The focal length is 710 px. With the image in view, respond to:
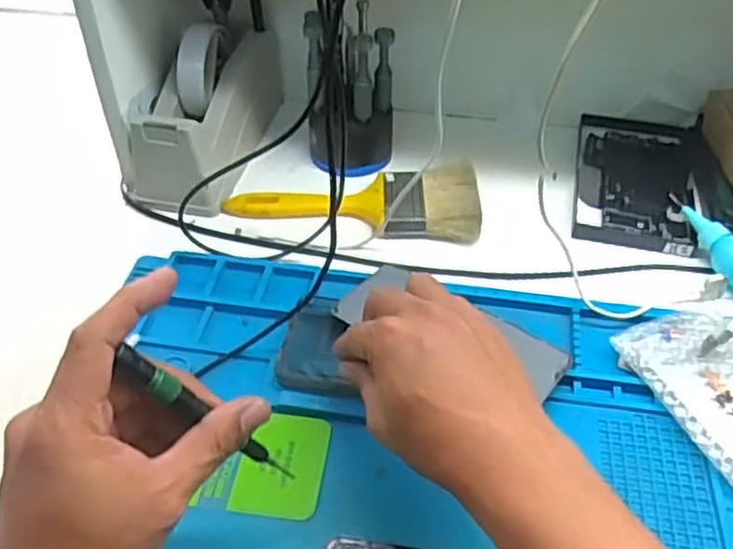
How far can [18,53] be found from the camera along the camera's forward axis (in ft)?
6.010

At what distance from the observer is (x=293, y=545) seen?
41.8cm

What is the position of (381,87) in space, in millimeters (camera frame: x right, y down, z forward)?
(13, -166, 634)

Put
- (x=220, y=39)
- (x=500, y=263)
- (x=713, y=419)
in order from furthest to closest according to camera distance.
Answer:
(x=220, y=39) > (x=500, y=263) > (x=713, y=419)

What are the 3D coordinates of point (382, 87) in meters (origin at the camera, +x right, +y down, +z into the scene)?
(0.014, -0.166, 0.634)

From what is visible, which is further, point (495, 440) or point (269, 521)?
point (269, 521)

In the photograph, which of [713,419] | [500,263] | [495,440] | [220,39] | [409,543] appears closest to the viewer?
[495,440]

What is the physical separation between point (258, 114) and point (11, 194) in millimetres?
1470

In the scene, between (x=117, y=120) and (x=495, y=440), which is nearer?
(x=495, y=440)

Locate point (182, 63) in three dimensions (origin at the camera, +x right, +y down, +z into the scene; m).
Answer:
(-0.160, -0.185, 0.624)

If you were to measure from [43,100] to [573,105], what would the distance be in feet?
5.331

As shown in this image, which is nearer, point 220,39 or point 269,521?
point 269,521

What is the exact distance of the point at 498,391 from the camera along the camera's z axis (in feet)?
1.172

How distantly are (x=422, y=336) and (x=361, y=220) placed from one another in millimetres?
263

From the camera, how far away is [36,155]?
1.923 metres

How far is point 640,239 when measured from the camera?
1.980ft

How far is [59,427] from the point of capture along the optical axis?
304 millimetres

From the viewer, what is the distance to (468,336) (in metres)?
0.380

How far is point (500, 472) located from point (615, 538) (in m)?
0.056

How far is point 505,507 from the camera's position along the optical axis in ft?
1.071

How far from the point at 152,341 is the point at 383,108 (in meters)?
0.292

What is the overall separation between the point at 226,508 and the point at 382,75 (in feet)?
1.263

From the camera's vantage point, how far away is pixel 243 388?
1.595ft
